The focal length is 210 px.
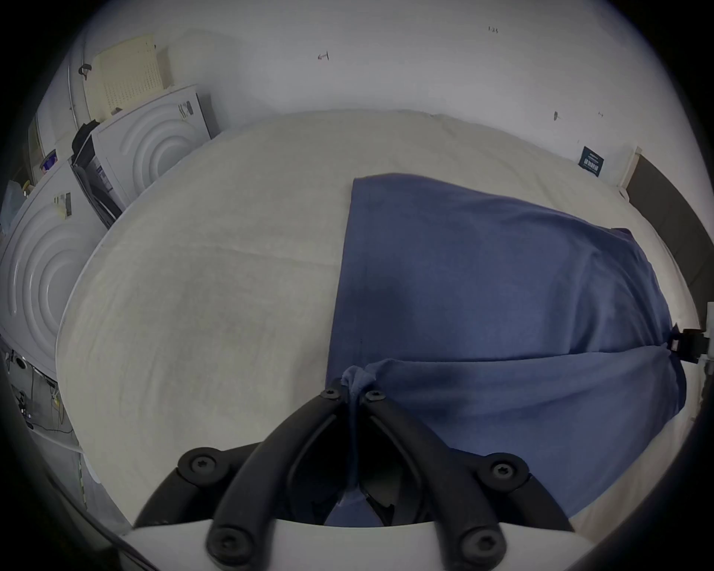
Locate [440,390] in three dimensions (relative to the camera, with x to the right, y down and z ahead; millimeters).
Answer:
(47, 59, 105)

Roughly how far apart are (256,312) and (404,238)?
0.419ft

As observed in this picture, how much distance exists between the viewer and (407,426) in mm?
65

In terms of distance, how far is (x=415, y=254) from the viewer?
0.518 feet

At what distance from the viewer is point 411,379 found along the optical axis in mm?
110

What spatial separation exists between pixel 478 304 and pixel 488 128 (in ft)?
2.595

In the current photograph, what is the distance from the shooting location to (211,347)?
124 millimetres

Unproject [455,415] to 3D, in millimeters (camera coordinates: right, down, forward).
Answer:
(55, 72, 96)

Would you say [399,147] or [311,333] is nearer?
[311,333]

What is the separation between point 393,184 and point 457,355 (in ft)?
0.585

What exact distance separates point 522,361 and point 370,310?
0.109 meters

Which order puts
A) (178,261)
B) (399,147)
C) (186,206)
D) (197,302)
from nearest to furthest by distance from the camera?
1. (197,302)
2. (178,261)
3. (186,206)
4. (399,147)

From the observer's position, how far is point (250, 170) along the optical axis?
28.2cm

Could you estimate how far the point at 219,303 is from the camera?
5.70 inches

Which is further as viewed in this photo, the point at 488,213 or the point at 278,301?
the point at 488,213

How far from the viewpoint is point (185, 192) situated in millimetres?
281

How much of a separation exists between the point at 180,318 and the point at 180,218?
7.49 inches

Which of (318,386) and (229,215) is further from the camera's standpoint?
(229,215)

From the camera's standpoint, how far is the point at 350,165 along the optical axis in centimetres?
25.8

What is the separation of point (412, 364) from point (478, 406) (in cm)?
4.9

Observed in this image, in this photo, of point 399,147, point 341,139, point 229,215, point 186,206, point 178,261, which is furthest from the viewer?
point 341,139

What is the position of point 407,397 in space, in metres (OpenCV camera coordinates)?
(0.028, 0.061, 0.105)

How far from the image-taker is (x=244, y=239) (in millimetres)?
184
